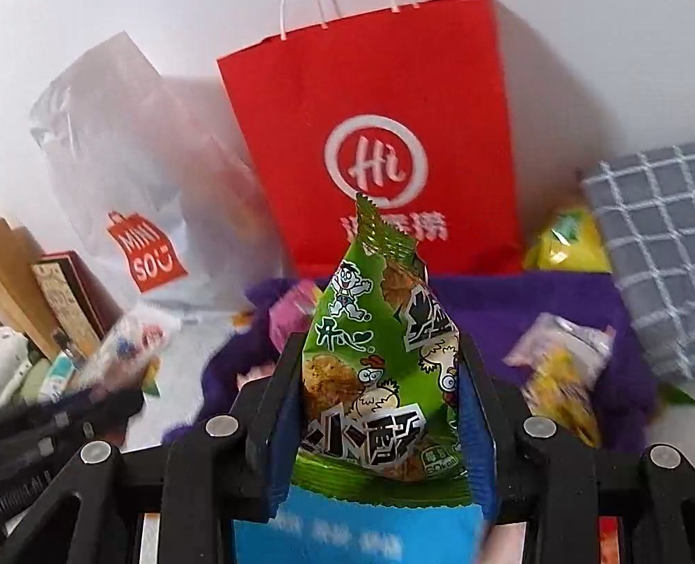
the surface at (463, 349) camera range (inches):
4.3
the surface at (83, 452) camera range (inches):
2.7
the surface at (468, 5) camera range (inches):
9.5
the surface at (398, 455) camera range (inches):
4.2
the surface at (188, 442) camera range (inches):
3.0
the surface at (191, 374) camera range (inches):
16.8
